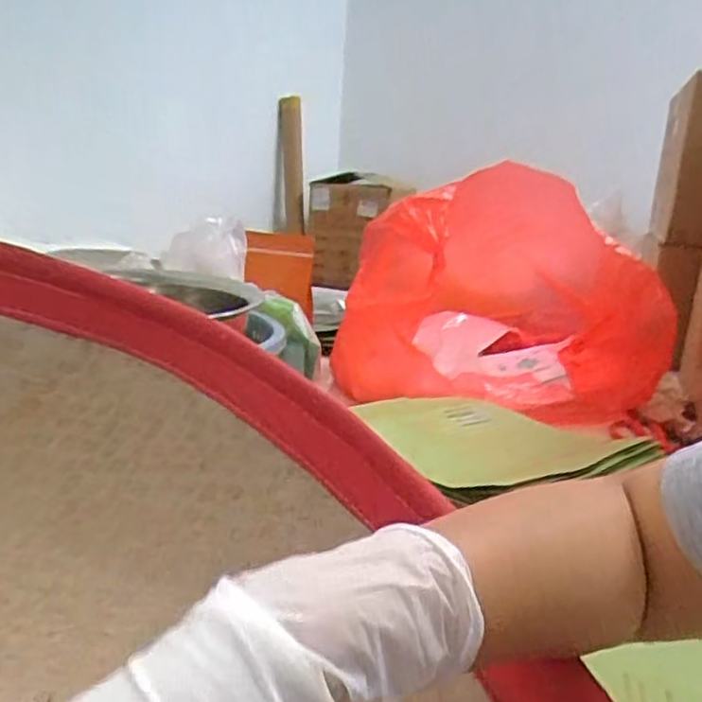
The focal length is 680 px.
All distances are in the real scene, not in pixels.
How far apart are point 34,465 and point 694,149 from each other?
110.4 cm

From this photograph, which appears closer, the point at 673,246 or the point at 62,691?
the point at 62,691

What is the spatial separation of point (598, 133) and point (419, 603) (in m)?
1.29

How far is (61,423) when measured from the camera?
18.13 inches

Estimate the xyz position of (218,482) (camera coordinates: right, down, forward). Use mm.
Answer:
(-85, 84, 435)

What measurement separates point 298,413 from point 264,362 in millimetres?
40

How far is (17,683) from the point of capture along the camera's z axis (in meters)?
0.36

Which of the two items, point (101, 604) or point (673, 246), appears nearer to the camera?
point (101, 604)

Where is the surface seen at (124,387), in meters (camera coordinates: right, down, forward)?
(-0.155, 0.025, 0.463)

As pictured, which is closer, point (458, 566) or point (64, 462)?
point (458, 566)

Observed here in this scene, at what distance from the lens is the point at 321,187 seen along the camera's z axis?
102.62 inches

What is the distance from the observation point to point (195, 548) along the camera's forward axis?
0.42 metres

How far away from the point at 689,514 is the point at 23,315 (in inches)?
16.41

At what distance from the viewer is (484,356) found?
0.93 meters

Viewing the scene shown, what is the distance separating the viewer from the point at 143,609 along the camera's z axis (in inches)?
15.51

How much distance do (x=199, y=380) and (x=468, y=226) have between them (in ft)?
2.17

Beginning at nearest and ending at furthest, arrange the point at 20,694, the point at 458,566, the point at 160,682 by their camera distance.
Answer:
the point at 160,682 → the point at 458,566 → the point at 20,694

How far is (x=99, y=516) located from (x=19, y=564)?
2.06 inches

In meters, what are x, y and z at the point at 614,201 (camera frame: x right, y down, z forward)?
(0.525, -0.299, 1.352)

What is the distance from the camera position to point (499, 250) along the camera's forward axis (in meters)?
1.10

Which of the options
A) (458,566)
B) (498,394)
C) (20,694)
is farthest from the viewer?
(498,394)

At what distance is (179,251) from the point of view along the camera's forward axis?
89.6cm

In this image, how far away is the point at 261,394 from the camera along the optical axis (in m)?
0.43
